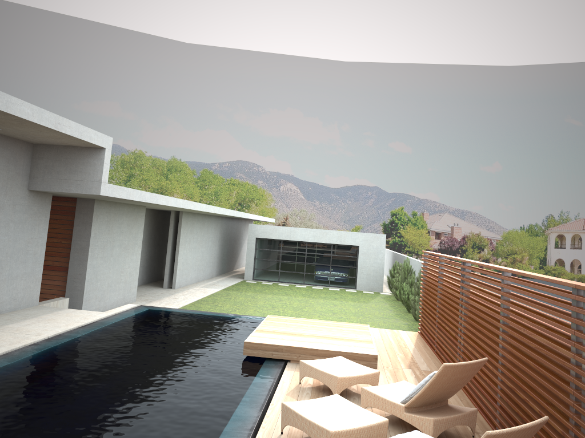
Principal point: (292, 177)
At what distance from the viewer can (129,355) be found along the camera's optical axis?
727cm

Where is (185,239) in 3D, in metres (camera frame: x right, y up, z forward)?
(-4.26, -2.49, 20.09)

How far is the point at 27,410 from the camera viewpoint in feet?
16.4

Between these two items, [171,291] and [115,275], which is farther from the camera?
[171,291]

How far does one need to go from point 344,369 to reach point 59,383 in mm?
3406

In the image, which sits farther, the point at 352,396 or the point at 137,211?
the point at 137,211

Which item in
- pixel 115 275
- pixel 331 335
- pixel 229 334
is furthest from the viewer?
pixel 115 275

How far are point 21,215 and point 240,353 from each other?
205 inches

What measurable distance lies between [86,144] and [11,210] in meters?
1.85

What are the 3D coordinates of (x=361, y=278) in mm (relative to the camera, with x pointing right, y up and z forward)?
(3333, -4915, 24445)

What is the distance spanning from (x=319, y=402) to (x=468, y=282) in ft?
10.5

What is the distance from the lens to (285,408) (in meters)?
4.87

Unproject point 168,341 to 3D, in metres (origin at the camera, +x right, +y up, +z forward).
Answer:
(-2.03, -2.71, 8.27)

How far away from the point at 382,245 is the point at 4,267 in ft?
59.3

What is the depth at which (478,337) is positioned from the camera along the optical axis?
6.40 m

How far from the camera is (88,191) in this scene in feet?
32.0

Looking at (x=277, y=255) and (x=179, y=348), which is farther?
(x=277, y=255)

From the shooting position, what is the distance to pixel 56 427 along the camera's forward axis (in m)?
4.66

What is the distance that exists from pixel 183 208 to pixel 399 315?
8114 mm

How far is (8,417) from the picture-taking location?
4.80m

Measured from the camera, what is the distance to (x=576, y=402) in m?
3.69

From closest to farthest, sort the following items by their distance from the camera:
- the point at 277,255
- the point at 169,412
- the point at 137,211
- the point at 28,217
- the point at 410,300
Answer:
the point at 169,412 → the point at 28,217 → the point at 137,211 → the point at 410,300 → the point at 277,255

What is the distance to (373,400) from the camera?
215 inches
